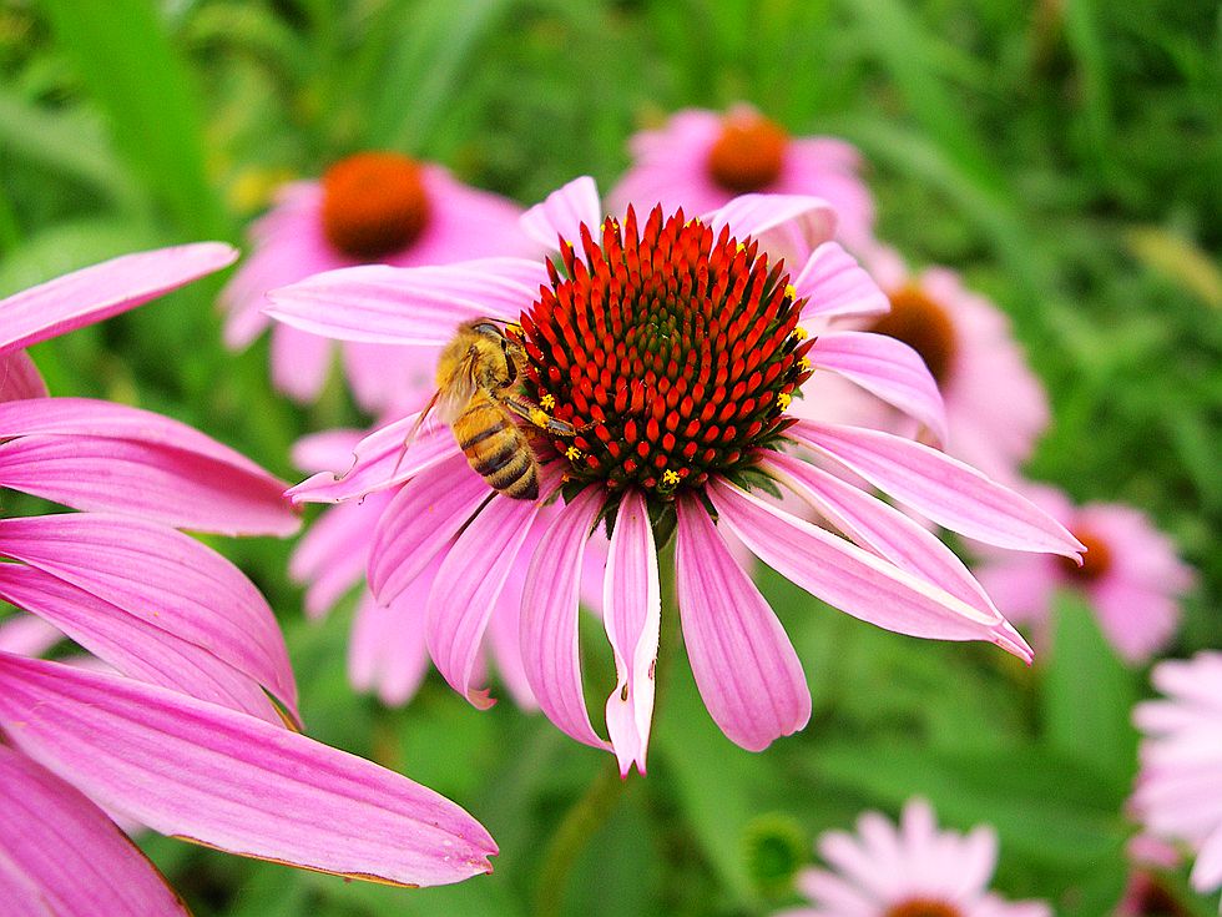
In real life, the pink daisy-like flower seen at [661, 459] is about 0.068 m long.
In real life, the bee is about 0.015 m long.
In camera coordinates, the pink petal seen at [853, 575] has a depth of 0.122 m.
